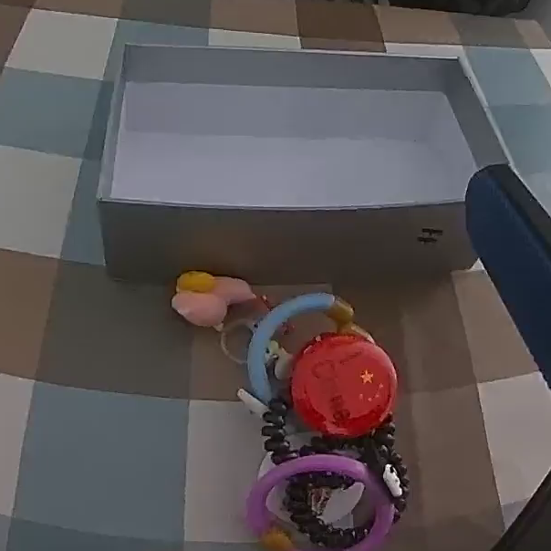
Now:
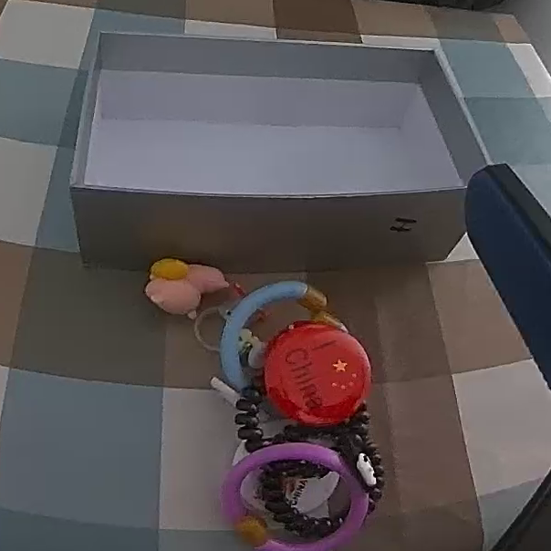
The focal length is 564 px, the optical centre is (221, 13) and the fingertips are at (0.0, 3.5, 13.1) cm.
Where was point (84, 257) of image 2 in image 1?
[110, 271]
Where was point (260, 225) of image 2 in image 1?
[288, 238]
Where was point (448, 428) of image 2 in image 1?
[473, 437]
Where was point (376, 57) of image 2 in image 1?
[401, 67]
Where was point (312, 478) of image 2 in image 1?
[338, 489]
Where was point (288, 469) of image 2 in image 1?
[314, 480]
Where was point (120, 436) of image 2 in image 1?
[146, 449]
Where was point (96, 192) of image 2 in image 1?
[122, 206]
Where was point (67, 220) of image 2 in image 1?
[93, 233]
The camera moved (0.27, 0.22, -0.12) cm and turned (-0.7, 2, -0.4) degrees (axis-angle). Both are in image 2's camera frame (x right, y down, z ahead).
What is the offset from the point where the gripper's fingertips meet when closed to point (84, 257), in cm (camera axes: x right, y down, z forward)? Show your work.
In image 1: (110, 271)
Lens distortion: too large to triangulate
Depth ≈ 22.3 cm
Right of the camera ≈ -6.0 cm
Down from the camera ≈ 10.6 cm
Offset = (right, down, depth) − fingertips = (-6.0, 10.6, 22.3) − (0.0, 3.5, 13.1) = (-6.0, 7.1, 9.2) cm
Would the fingertips close on that exact spot? no
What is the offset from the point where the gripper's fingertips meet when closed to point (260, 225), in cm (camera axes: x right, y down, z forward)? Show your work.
In image 1: (288, 238)
Lens distortion: too large to triangulate
Depth ≈ 21.1 cm
Right of the camera ≈ 1.5 cm
Down from the camera ≈ 8.4 cm
Offset = (right, down, depth) − fingertips = (1.5, 8.4, 21.1) − (0.0, 3.5, 13.1) = (1.5, 4.9, 8.0) cm
Would the fingertips close on that exact spot? no
